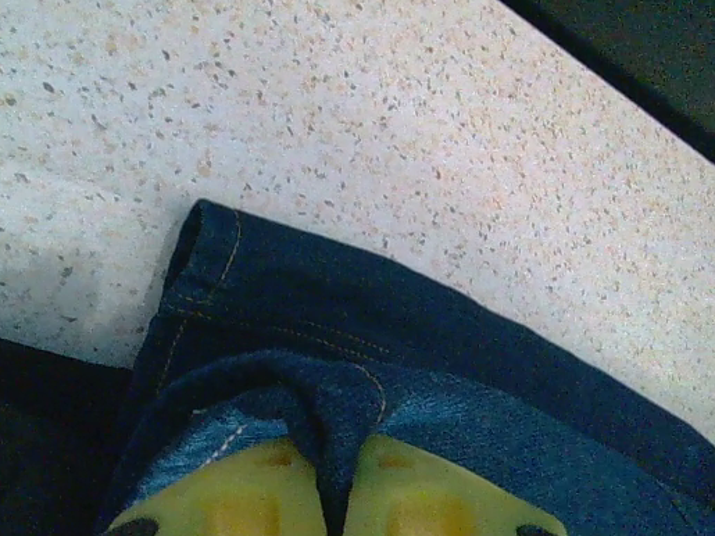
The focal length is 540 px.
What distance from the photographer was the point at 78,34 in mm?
188

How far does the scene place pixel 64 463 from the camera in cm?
15.0

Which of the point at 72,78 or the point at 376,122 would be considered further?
the point at 376,122

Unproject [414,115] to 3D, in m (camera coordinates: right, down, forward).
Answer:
(0.027, -0.073, 0.260)

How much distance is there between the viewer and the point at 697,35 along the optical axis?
287 millimetres

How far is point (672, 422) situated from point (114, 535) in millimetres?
360

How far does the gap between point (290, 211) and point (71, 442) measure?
11.9cm

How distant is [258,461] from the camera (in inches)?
3.06

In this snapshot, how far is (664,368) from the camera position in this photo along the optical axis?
35.0 centimetres

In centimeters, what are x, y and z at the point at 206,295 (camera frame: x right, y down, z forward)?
(-5.6, 1.0, 19.7)

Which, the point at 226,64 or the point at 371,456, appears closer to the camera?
the point at 371,456

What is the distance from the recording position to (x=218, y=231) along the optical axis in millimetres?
197

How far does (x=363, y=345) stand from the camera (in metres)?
0.227

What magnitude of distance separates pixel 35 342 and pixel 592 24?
0.308 m

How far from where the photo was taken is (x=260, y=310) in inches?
8.14

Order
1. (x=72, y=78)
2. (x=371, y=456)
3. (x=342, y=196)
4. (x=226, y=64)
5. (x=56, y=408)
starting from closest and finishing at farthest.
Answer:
(x=371, y=456) → (x=56, y=408) → (x=72, y=78) → (x=226, y=64) → (x=342, y=196)

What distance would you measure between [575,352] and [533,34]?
0.584 ft

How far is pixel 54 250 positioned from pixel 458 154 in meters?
0.187

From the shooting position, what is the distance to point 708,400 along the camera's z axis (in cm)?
37.3

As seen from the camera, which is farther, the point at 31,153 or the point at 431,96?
the point at 431,96

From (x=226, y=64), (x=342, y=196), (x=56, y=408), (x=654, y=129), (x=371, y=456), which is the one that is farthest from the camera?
(x=654, y=129)

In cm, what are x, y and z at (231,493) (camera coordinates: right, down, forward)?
(-1.6, 2.9, 6.9)

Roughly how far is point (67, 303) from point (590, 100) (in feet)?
0.973
